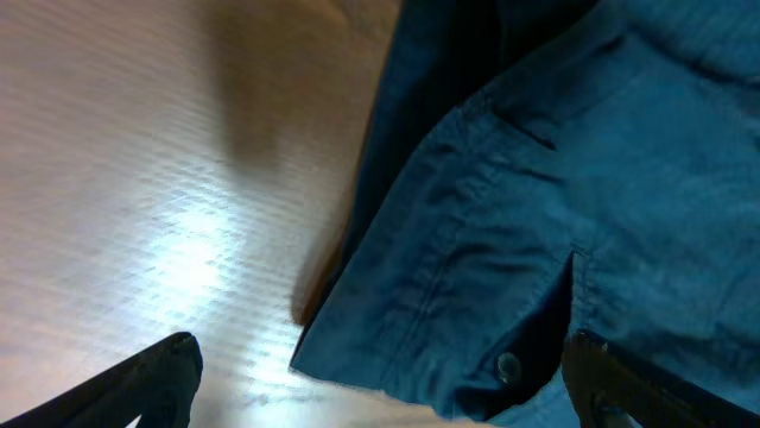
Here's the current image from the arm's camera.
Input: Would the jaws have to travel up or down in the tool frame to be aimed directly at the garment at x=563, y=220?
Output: Move the gripper down.
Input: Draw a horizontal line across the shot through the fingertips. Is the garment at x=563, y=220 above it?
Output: Yes.
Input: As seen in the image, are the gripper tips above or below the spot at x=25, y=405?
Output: The gripper tips appear above the spot at x=25, y=405 in the image.
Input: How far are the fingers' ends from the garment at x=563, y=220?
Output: Something like 16.0 centimeters.
